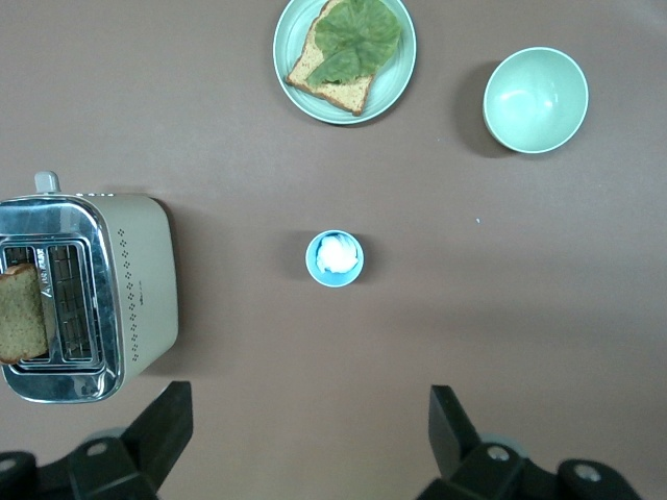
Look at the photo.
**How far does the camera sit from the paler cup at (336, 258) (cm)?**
About 59.7 cm.

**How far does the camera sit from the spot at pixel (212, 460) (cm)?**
Around 67.9 cm.

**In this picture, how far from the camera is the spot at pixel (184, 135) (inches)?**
It's 23.9 in away.

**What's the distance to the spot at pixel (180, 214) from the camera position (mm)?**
The depth is 624 mm.

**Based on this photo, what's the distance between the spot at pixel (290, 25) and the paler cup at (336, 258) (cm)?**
Somewhere around 34.1 cm.

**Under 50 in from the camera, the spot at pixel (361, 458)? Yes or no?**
Yes.

